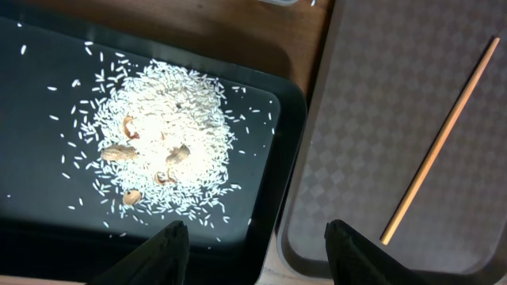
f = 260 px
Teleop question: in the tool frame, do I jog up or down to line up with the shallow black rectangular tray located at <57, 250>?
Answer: down
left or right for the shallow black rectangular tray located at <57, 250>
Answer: left
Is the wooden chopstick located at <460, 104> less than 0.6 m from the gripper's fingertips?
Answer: yes
